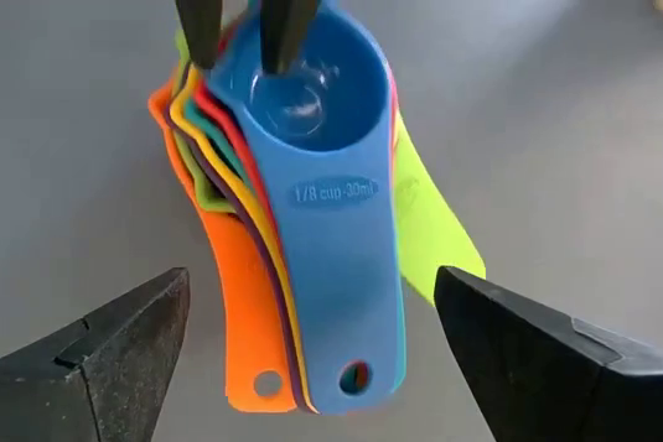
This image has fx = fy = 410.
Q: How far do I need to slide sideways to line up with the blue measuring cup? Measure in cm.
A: 0.2 centimeters to the left
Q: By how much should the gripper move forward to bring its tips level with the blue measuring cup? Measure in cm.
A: 3.8 centimeters
